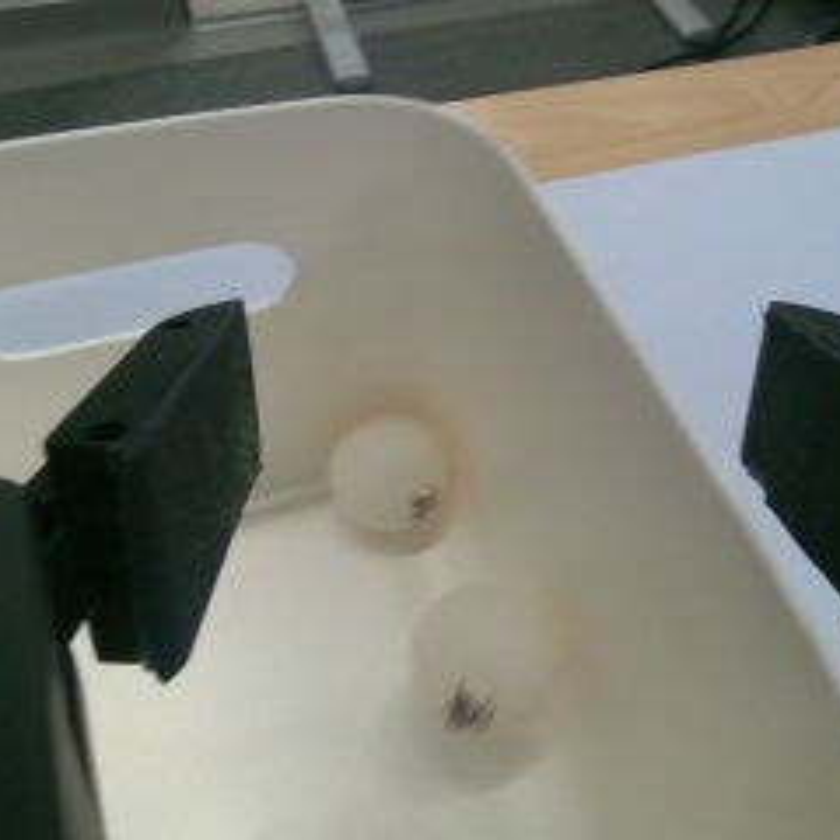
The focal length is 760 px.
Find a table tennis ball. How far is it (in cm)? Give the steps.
Pixel: (386, 474)
Edges: (330, 474), (446, 474)
Size in pixels = 446 − 330 = 116 px
Real size ≈ 4.3 cm
Distance from the camera = focal length × real size ÷ size in pixels = 760 × 4.3 ÷ 116 = 28.2 cm
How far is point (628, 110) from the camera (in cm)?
46.0
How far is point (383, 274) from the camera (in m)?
0.213
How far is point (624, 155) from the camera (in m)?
0.437
